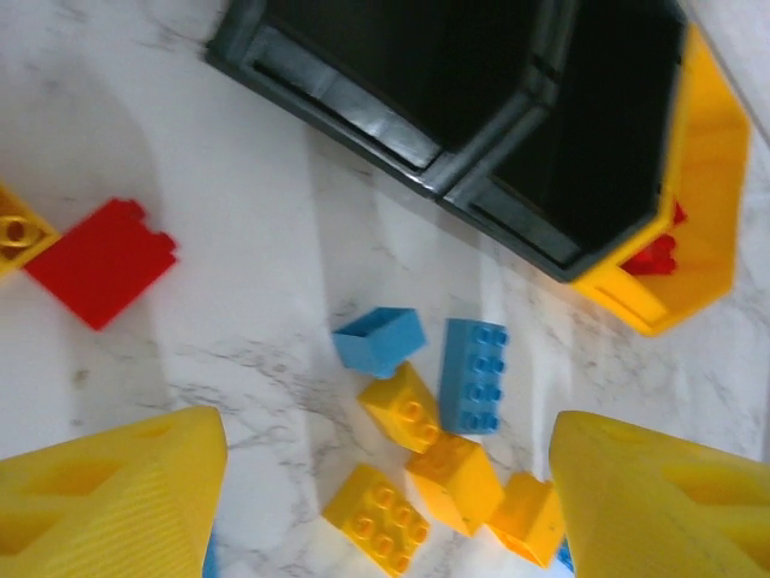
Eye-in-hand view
Question: To pass between the yellow studded plastic brick at pixel x=367, y=511 and the smooth yellow block at pixel x=527, y=523 without going around either, which side of the yellow studded plastic brick at pixel x=367, y=511 should the fingers skim past, right or left?
Answer: right

Question: Moving sideways at a steady speed, the red lego at pixel x=108, y=259 would exit the picture slowest by heading which way, left or right?
Answer: right

Question: If the goal is to get the smooth yellow block at pixel x=527, y=523 farther from the photo's vertical midline, should I tap its right or left side?
Answer: left

Question: If a grayscale depth render shows close things white and distant things black, which would be whiter, the red lego at pixel x=108, y=259 or the smooth yellow block at pixel x=527, y=523?
Answer: the red lego

Question: If I widen the canvas only on the side opposite where the red lego at pixel x=108, y=259 lies relative to the gripper, do I extend the left or right edge?
Answer: right

Question: Towing the smooth yellow block at pixel x=527, y=523 and the red lego at pixel x=108, y=259 away from the lens together, is the smooth yellow block at pixel x=527, y=523 the trailing one?
Answer: no

